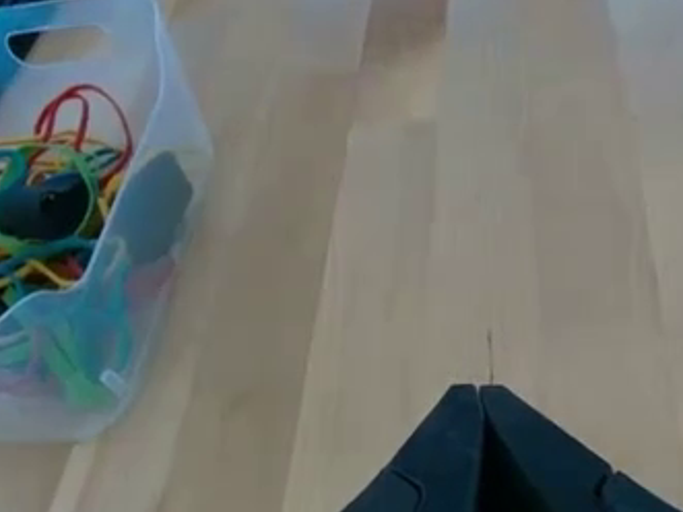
please estimate depth for the point at (492, 116)
Answer in inches. A rough figure will do. Tell me briefly.
13 inches or so.
the depth at the point at (27, 248) (inches)? A rough figure will do. Tell me briefly.
The camera is 11 inches from the point at (27, 248).
I want to know how far the bin seen at (145, 215) is from the point at (281, 337). Answer in inches. A rough figure will do. Tell me briefly.
Estimated: 3 inches.
